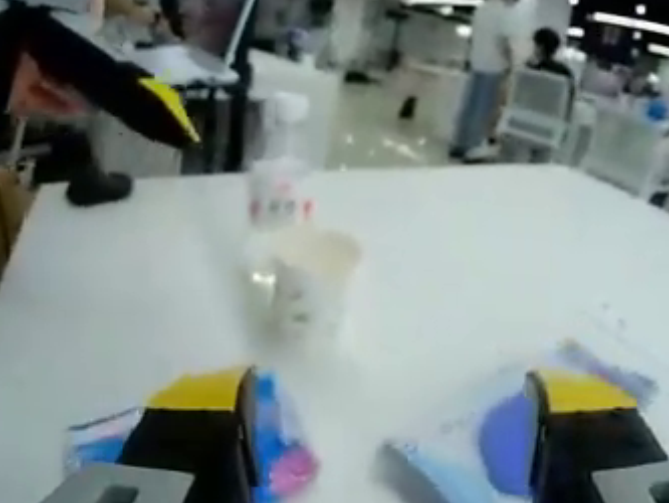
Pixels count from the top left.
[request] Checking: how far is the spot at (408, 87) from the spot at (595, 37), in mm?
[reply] Somewhere around 2693 mm.
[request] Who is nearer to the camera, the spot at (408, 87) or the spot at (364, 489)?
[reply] The spot at (364, 489) is in front.
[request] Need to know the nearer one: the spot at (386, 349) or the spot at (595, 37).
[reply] The closer one is the spot at (386, 349).
